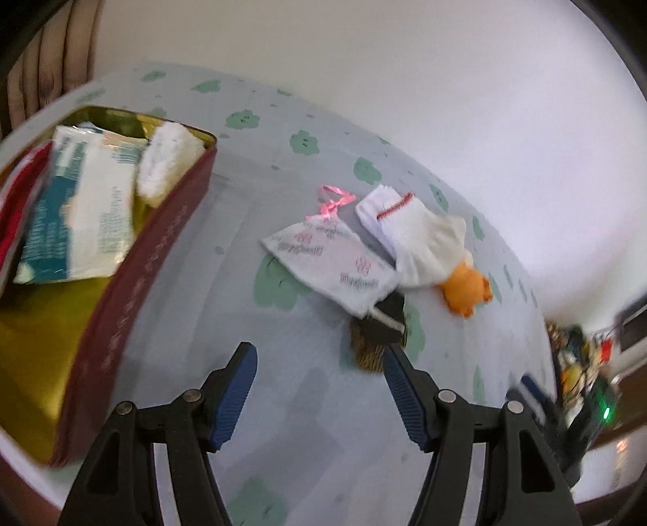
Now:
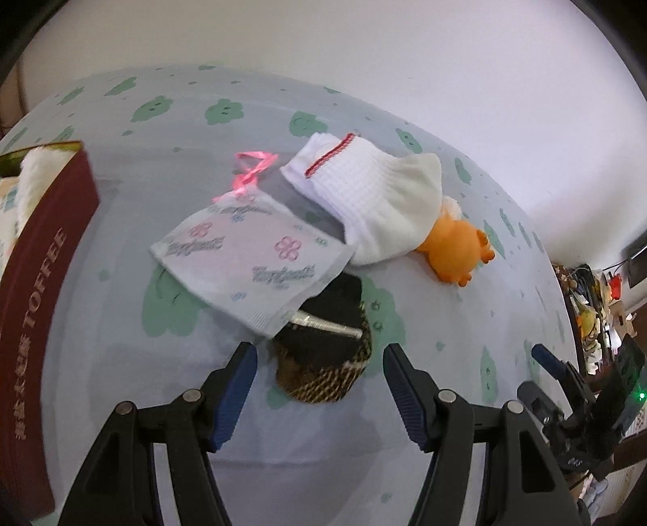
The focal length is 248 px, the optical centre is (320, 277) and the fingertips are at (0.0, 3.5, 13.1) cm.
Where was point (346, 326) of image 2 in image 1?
[396, 324]
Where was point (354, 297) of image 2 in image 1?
[400, 307]
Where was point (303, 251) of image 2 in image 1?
[372, 269]
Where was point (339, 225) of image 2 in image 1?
[388, 256]
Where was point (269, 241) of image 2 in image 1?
[351, 257]
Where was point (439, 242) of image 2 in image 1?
[455, 283]
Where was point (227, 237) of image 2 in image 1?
[324, 249]
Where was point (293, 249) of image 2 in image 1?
[366, 267]
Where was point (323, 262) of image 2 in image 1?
[383, 280]
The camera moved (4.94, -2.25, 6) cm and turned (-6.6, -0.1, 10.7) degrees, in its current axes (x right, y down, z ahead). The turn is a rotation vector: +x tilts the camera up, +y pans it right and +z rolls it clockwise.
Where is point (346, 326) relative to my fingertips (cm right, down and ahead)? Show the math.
In image 1: (396, 324)
Lens distortion: too large to triangulate
Depth ≈ 12.6 cm
Right of the camera = (x - centre x) × depth / focal length = (346 - 320) × 12.6 / 248 = 1.3 cm
Down from the camera = (y - centre y) × depth / focal length = (326 - 277) × 12.6 / 248 = 2.5 cm
Offset = (right, down, depth) - fingertips = (1.3, 2.5, 12.6) - (0.0, 3.5, 13.1) = (1.3, -1.0, -0.5) cm
Would closing now pinch that exact spot? maybe
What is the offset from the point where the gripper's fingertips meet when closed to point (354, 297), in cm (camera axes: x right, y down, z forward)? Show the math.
In image 1: (400, 307)
Lens distortion: too large to triangulate
Depth ≈ 14.0 cm
Right of the camera = (x - centre x) × depth / focal length = (354 - 320) × 14.0 / 248 = 1.9 cm
Down from the camera = (y - centre y) × depth / focal length = (297 - 277) × 14.0 / 248 = 1.1 cm
Offset = (right, down, depth) - fingertips = (1.9, 1.1, 14.0) - (0.0, 3.5, 13.1) = (1.9, -2.4, 0.9) cm
Would closing now pinch that exact spot? no
